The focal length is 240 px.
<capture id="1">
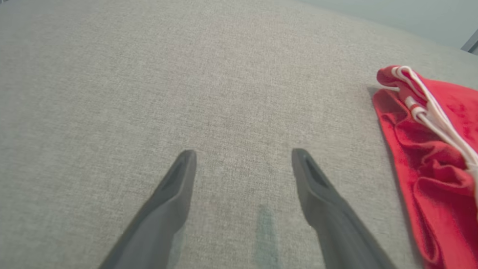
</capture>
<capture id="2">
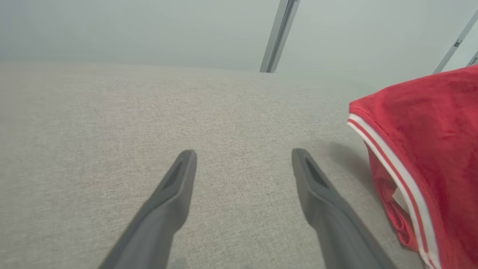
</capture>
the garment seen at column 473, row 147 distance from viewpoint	170mm.
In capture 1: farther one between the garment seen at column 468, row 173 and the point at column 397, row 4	The point at column 397, row 4.
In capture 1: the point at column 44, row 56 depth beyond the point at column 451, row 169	45mm.
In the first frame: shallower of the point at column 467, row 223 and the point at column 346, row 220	The point at column 346, row 220.
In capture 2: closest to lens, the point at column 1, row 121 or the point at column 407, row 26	The point at column 1, row 121.
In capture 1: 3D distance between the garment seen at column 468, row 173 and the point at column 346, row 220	126mm.
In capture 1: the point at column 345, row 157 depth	165mm.
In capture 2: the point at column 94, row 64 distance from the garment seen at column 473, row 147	427mm.
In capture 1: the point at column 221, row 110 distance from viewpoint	173mm.
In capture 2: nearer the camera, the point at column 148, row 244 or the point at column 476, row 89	The point at column 148, row 244.
